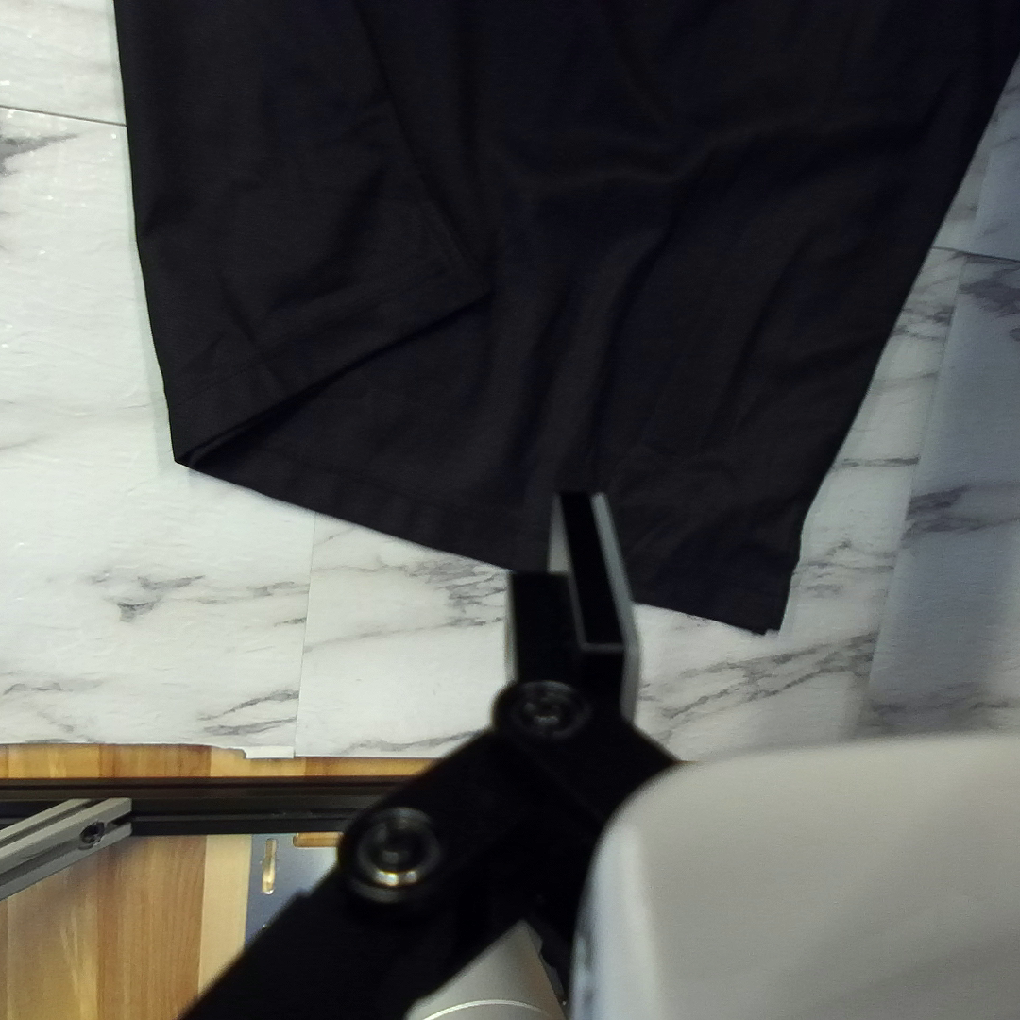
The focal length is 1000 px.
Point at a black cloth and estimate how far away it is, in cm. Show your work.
Position in the image: (535, 225)
Edge pixels: (150, 315), (895, 315)
Apparent span = 895 - 150 = 745 px
Real span ≈ 34.8 cm
Depth = focal length * real span / apparent span = 1000 * 34.8 / 745 = 46.7 cm
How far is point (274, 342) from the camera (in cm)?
42.4
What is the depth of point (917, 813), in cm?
7.4
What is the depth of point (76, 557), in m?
0.436
